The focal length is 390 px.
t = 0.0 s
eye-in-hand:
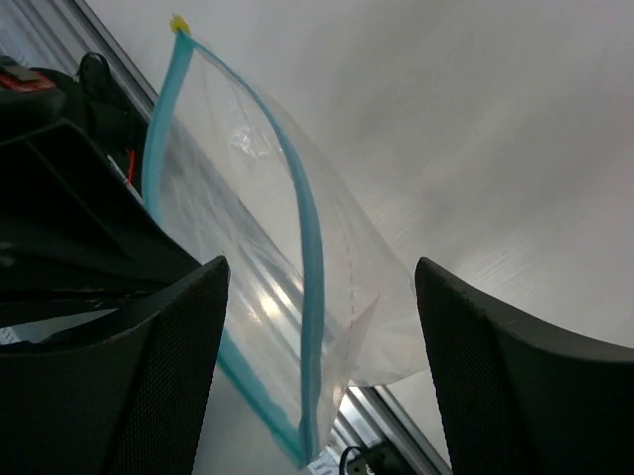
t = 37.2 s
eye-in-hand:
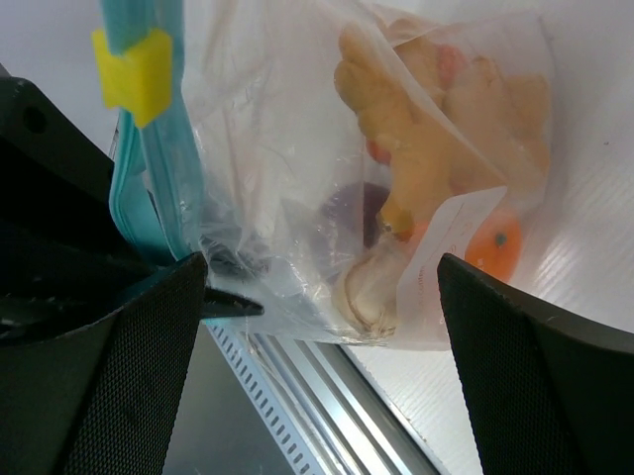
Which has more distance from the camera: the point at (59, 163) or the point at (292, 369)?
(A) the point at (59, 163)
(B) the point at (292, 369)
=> (B)
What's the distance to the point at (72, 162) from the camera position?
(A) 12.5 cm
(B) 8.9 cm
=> (A)
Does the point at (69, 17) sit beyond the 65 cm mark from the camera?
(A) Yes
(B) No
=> (B)
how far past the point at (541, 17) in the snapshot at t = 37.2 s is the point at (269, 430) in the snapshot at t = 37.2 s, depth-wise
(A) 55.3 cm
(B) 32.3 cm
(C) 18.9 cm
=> (C)
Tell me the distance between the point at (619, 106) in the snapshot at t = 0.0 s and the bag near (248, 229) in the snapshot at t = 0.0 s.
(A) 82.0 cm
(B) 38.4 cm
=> (B)
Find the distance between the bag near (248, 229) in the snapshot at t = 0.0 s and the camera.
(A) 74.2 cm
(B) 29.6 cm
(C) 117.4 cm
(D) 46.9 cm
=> (D)
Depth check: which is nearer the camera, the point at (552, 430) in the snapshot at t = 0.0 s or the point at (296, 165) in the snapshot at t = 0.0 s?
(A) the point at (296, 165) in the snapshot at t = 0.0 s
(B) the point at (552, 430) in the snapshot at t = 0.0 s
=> (B)
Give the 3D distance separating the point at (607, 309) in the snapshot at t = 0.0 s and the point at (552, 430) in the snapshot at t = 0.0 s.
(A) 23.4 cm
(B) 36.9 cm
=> (B)
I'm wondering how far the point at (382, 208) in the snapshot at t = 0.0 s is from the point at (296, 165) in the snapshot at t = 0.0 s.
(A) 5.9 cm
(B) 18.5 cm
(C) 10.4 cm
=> (C)
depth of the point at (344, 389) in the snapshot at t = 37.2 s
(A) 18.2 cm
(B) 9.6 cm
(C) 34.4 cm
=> (C)
